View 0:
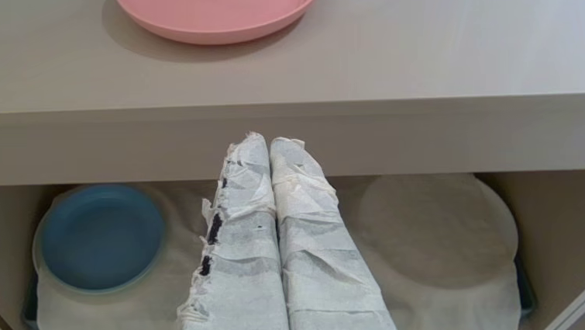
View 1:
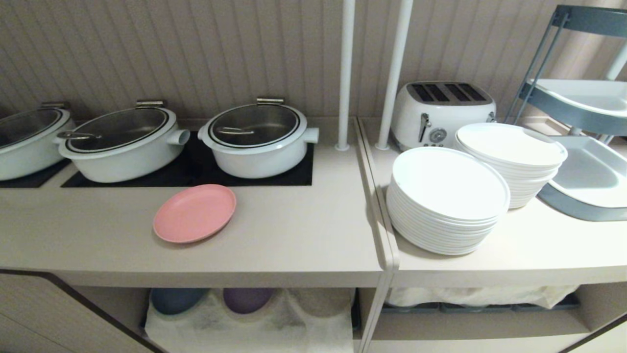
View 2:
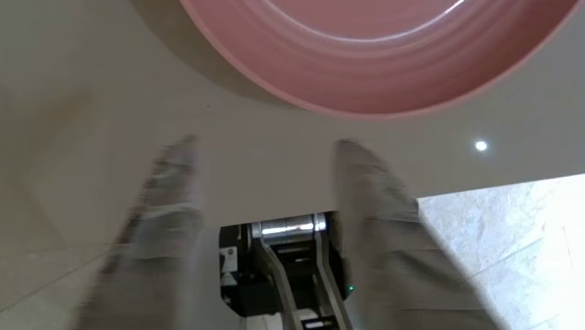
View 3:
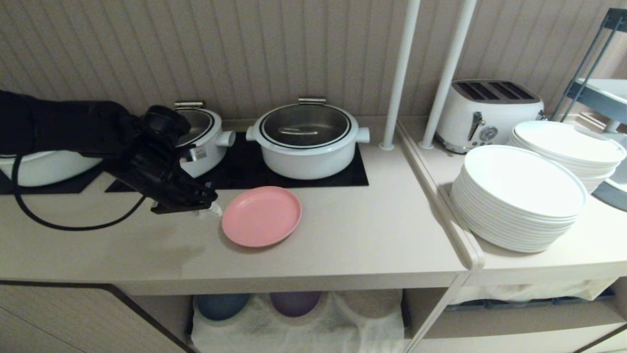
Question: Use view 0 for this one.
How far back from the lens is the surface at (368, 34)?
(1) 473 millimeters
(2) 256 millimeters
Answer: (1)

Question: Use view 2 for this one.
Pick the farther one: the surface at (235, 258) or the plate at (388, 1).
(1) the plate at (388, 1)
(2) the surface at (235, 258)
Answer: (2)

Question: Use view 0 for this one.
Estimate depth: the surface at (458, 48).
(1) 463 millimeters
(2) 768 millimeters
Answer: (1)

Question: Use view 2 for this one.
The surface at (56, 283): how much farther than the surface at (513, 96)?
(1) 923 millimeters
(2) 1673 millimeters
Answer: (1)

